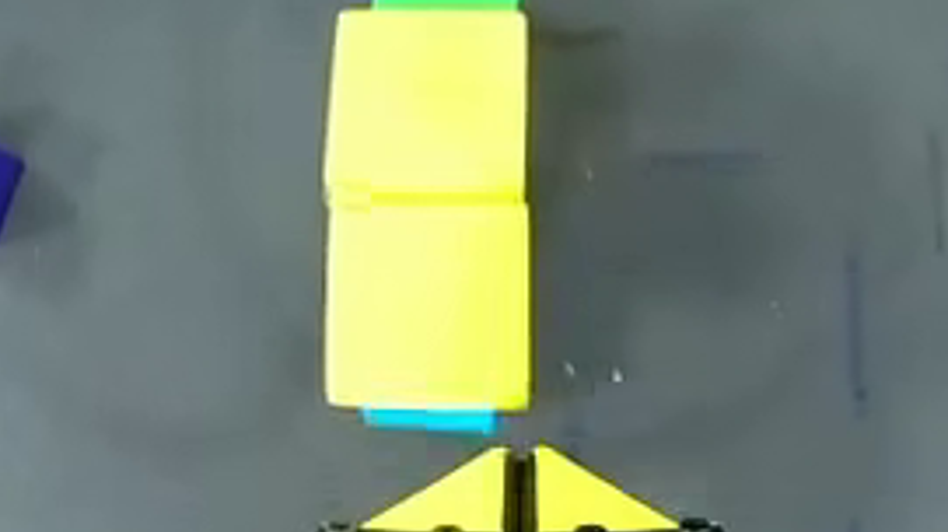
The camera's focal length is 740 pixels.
Query: Determine the physical width of the top yellow cube at (428, 82). Answer in cm.
Result: 3 cm.
Query: What is the depth value of the top yellow cube at (428, 82), in cm?
Result: 11 cm.
